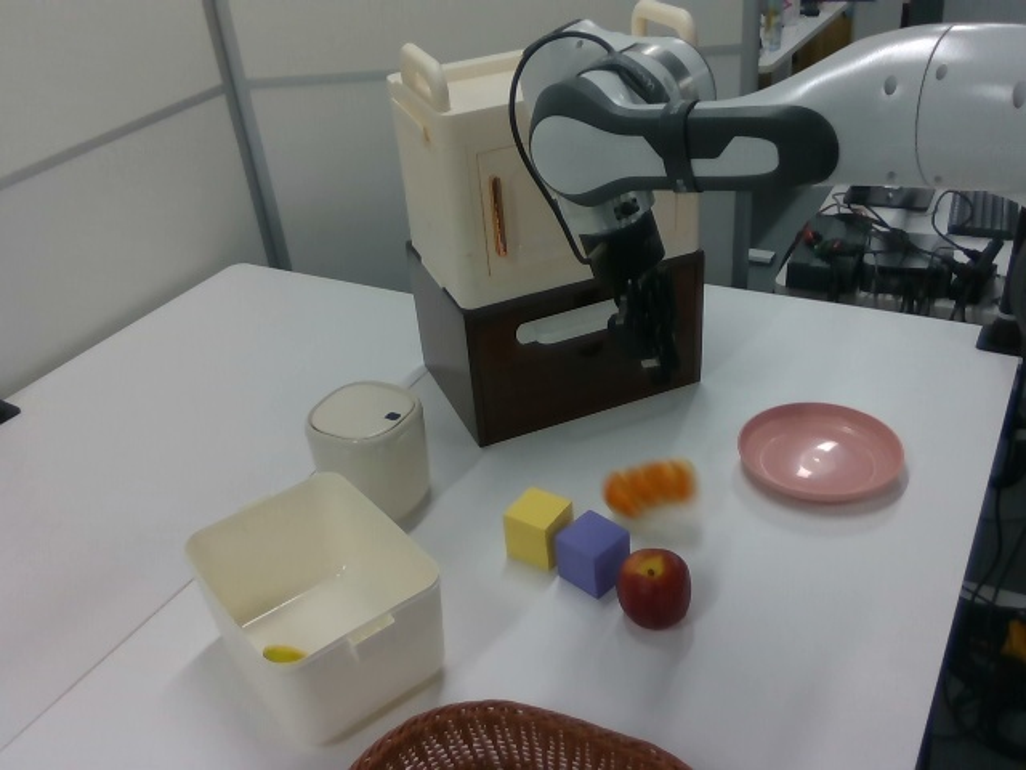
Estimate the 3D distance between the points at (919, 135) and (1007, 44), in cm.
7.2
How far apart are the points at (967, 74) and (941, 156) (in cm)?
5.3
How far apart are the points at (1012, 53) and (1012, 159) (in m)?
0.065
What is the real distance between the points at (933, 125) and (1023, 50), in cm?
6.5
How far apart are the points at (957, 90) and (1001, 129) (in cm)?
3.7
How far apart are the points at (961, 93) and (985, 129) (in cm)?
2.7
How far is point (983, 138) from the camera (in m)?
0.621
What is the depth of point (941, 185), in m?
0.672
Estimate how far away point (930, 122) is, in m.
0.638
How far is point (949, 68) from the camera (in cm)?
62.9
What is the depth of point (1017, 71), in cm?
60.4
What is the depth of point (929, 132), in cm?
64.1
